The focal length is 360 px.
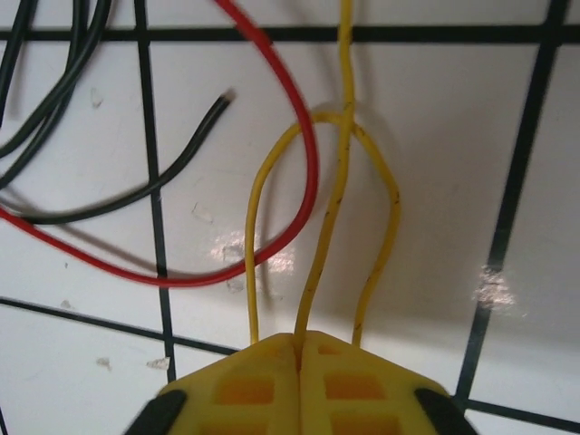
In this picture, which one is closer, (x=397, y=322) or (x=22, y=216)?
(x=397, y=322)

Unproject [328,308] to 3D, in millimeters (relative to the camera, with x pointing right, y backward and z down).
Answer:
(12, -109, 27)

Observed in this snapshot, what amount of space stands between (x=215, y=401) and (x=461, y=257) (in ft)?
0.231

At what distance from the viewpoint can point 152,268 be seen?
0.403ft

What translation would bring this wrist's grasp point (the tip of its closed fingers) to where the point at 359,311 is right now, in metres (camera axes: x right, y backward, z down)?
(0.018, -0.013, -0.008)

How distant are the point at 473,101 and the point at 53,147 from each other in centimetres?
12.7

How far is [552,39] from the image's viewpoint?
76 mm

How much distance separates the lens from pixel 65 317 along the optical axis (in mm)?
142

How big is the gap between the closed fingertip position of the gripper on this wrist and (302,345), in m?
0.013

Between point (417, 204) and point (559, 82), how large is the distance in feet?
0.130

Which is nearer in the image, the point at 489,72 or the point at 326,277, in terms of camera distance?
the point at 489,72

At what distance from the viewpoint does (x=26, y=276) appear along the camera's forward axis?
0.462 ft

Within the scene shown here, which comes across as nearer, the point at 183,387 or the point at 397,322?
the point at 183,387

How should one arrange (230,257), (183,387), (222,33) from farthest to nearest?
(230,257), (222,33), (183,387)

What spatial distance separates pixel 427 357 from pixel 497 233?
1.67 inches

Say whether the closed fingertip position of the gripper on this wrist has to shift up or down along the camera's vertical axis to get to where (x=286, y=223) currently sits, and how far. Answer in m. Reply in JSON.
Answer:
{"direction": "up", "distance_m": 0.034}

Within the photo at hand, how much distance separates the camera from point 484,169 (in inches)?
3.41

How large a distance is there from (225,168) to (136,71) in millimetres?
38

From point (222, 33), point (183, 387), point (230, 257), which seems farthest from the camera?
point (230, 257)

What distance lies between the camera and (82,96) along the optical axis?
109 mm

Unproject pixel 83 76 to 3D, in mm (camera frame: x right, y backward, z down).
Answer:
(-62, -107, -44)

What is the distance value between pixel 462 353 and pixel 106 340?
128mm

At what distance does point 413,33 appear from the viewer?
0.082 m

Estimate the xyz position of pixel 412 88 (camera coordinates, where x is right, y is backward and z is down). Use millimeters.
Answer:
(29, -85, -32)

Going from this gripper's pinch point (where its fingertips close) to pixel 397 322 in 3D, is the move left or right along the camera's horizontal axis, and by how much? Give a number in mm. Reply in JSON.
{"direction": "right", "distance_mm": 30}

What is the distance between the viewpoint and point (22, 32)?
0.107 m

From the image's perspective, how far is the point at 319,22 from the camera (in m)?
0.086
